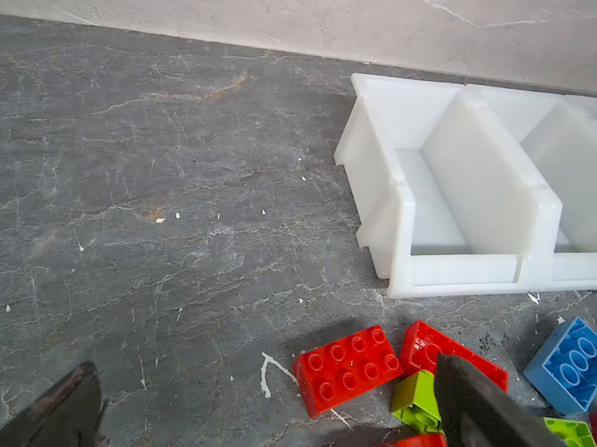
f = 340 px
Operator: If the gripper sweeps from the far left of the camera view to the far right, does it pass the lime green lego at <414, 401> after or before passing its current position?
[1] before [2] after
Robot: [2] after
Operator: If the image were flipped top-to-bottom, would the blue two-by-four studded plastic brick at <568, 369> lie to the left or right of the lime green lego at <414, 401>?
[1] right [2] left
Robot: [1] right
Operator: Along the image's horizontal, which way should someone push the red two-by-four brick at <356, 363> to move it toward the blue two-by-four studded plastic brick at <568, 369>, left or right?
[1] left [2] right
Robot: [2] right
